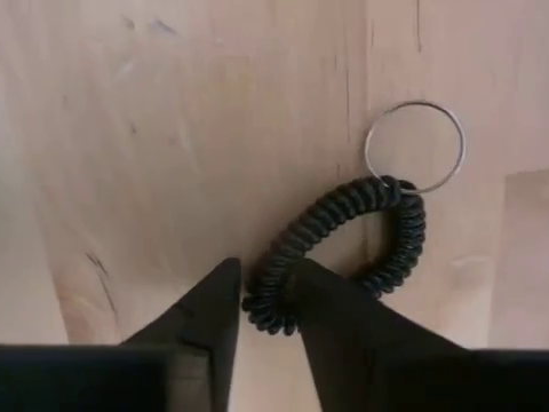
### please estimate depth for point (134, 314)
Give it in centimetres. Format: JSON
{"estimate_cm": 10.3}

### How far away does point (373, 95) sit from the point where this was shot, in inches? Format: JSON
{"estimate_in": 4.0}

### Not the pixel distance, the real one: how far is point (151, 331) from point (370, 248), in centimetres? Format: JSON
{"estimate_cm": 7.1}

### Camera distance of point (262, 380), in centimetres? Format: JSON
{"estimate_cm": 11.8}

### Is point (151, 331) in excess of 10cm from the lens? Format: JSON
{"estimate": false}

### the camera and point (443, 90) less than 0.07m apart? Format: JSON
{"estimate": false}

